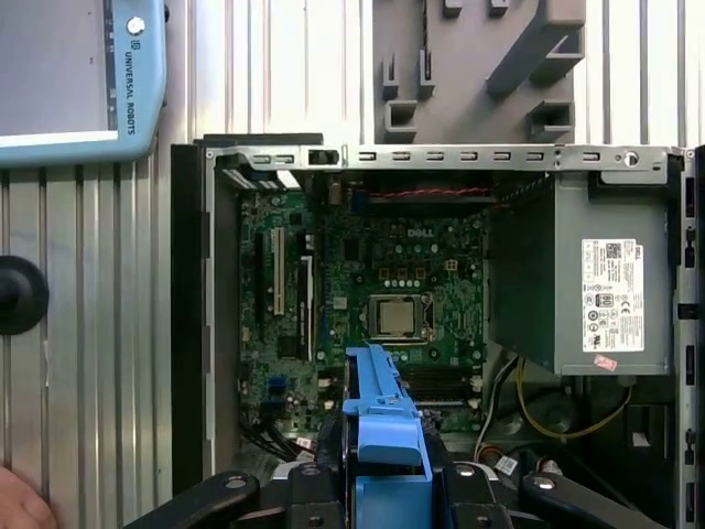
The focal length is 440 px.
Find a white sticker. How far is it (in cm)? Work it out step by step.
Pixel: (613, 261)
Endpoints: (613, 239), (613, 351)
Size in pixels = 351 − 239 = 112 px
Real size ≈ 7.6 cm
Distance from the camera = focal length × real size ÷ size in pixels = 440 × 7.6 ÷ 112 = 29.9 cm
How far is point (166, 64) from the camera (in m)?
0.453
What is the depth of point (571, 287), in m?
0.297
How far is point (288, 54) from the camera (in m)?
0.454
